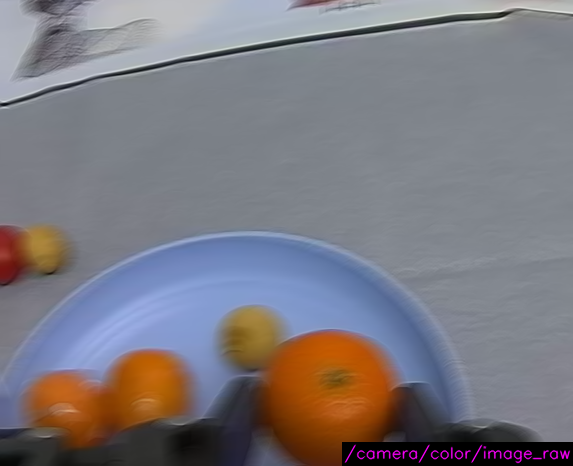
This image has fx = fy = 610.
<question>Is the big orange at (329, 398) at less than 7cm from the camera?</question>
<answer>nope</answer>
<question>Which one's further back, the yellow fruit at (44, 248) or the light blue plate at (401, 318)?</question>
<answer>The yellow fruit is farther.</answer>
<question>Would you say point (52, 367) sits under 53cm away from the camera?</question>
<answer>yep</answer>
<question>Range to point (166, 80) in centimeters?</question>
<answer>Roughly 41.4cm from the viewpoint.</answer>
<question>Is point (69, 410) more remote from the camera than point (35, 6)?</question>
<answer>nope</answer>
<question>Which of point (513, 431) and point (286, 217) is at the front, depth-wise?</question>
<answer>Closer: point (513, 431)</answer>
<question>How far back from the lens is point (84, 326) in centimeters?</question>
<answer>I'd say 27.4cm.</answer>
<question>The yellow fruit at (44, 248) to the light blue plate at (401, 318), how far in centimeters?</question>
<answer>Roughly 19.6cm.</answer>
